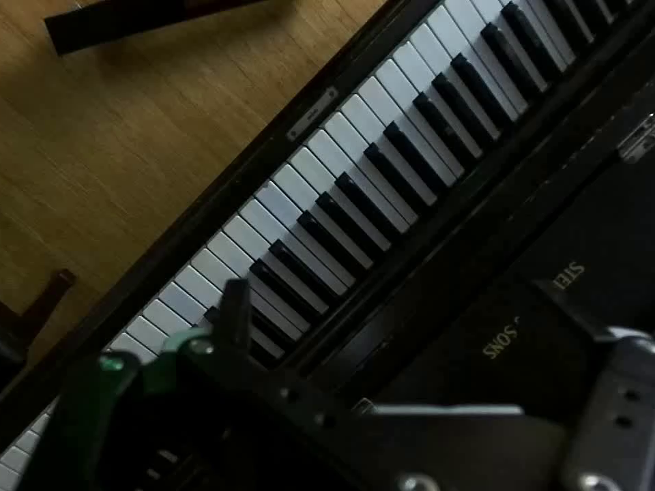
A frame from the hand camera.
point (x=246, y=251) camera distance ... 20 in
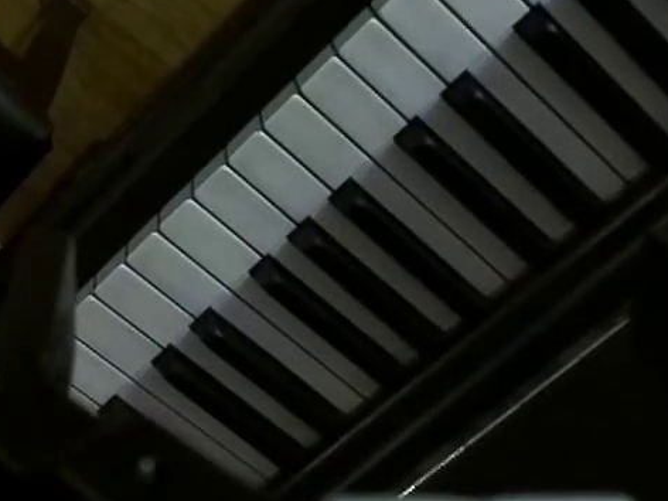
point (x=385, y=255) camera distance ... 20 in
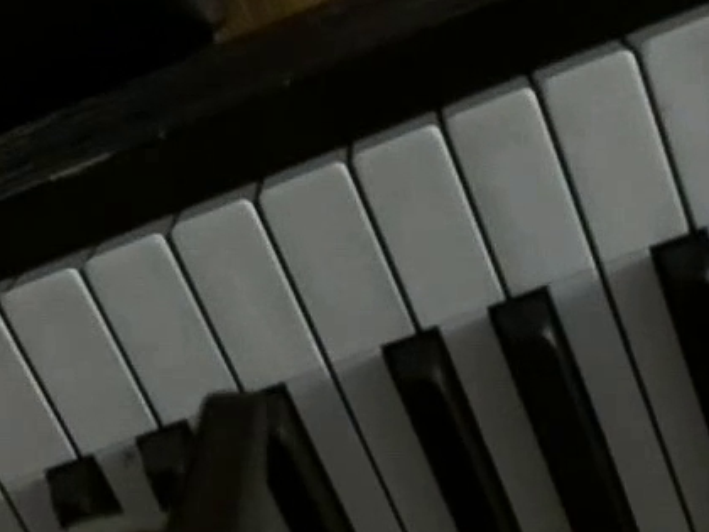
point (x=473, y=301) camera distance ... 12 in
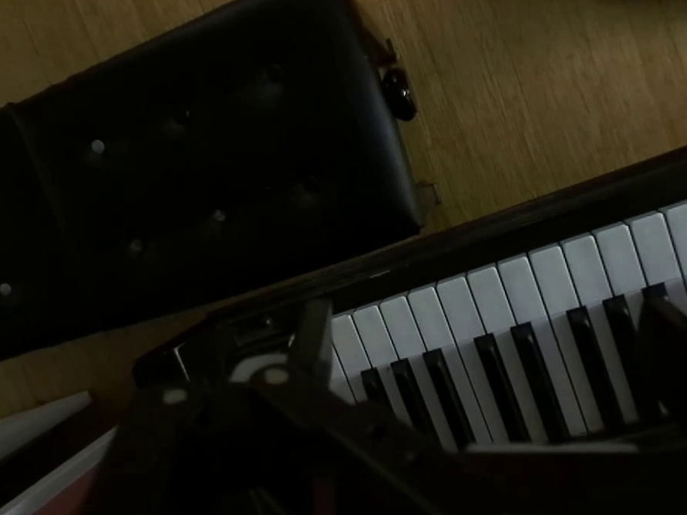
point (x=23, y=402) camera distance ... 61 in
